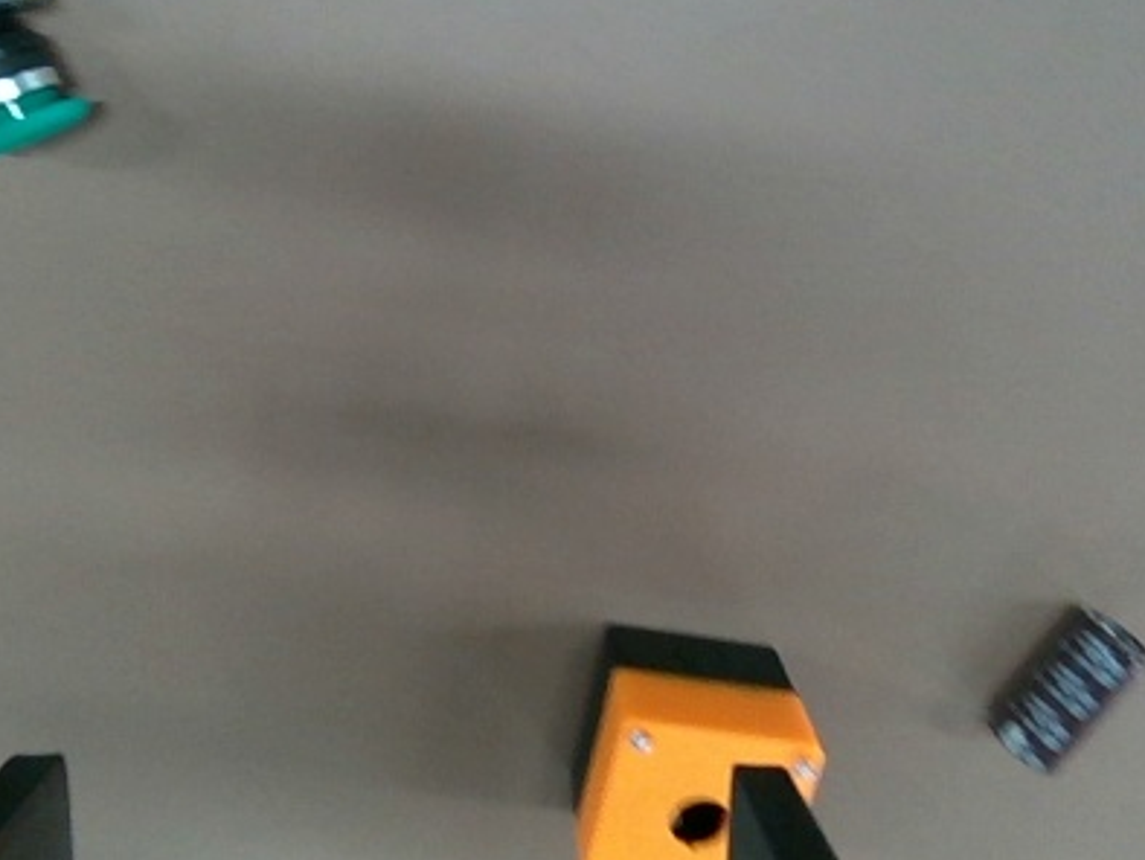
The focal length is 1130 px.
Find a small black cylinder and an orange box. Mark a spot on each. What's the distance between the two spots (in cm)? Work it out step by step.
Small black cylinder: at (1088, 660), depth ≈ 42.7 cm
Orange box: at (693, 710), depth ≈ 39.9 cm
Offset in the image plane ≈ 15.7 cm
Depth offset = 42.7 - 39.9 = 2.8 cm
Total distance = √(offset in the image plane² + depth offset²) = √(15.7² + 2.8²) = 15.9 cm
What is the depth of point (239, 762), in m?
0.47
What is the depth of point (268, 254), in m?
0.39
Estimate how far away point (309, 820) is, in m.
0.48
